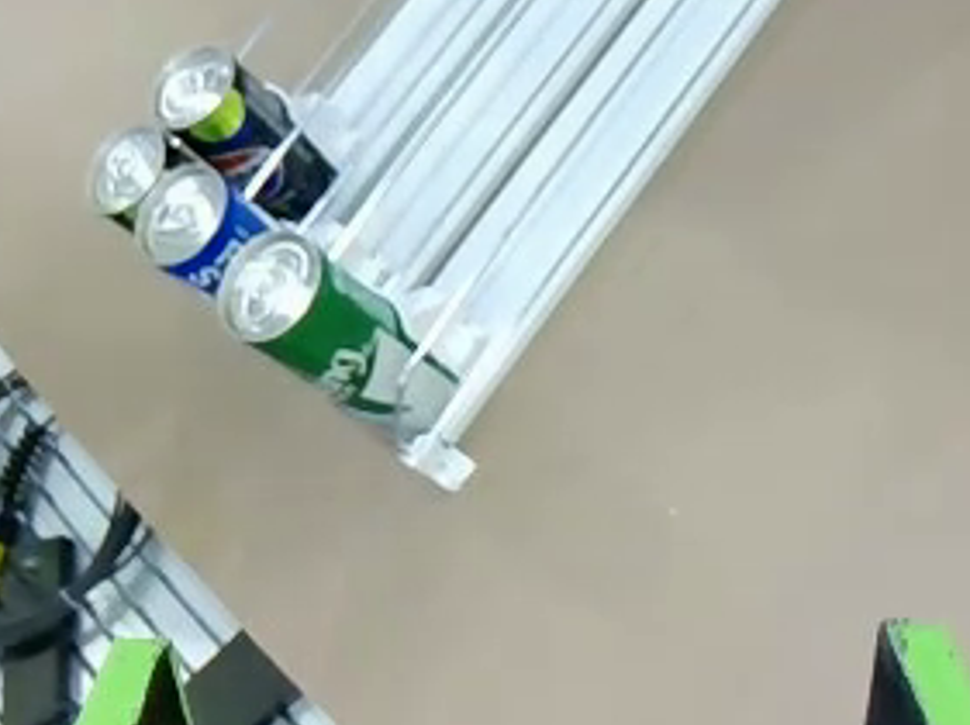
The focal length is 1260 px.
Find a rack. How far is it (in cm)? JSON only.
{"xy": [522, 74], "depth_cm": 69.2}
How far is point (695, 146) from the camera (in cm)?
63.5
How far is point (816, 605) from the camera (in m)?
0.52
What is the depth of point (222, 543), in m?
0.65
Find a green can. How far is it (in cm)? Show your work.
Position in the image: (291, 302)
Opposite edges: (309, 379), (369, 286)
Span in the image = √((369 − 309)² + (379 − 286)²) = 111 px
True span ≈ 4.8 cm
Distance from the camera = focal length × true span / span in the image = 1260 × 4.8 / 111 = 54.5 cm
